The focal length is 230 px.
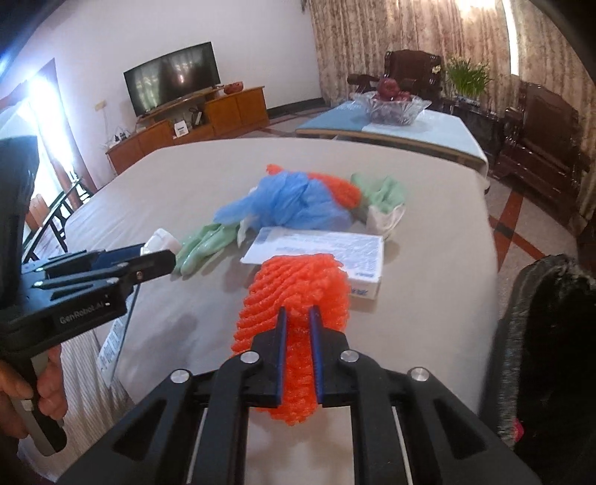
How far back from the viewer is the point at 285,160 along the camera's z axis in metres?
0.447

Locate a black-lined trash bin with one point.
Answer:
(548, 335)

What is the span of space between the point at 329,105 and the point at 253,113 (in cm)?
154.4

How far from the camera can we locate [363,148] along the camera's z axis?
44.7 cm

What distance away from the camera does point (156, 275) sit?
0.137 meters

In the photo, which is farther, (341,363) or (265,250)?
(265,250)

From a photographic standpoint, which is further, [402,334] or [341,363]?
[402,334]

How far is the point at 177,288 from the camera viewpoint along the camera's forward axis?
242 mm

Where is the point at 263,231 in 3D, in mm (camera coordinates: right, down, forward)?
(-38, -25, 242)

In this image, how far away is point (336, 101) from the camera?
123.78 inches

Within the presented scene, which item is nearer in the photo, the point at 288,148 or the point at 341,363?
the point at 341,363

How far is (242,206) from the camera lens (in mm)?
220

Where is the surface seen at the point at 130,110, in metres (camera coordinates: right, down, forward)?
(-2.009, -1.727, 1.764)

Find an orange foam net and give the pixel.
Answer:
[298,294]

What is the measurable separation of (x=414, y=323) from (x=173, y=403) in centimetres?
18.6

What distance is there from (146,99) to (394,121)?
2720mm

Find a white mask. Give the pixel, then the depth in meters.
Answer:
(387, 218), 0.217 meters

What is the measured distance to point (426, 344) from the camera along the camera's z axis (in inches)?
6.24

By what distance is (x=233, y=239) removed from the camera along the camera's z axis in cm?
28.6

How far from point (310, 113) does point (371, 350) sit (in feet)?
12.001
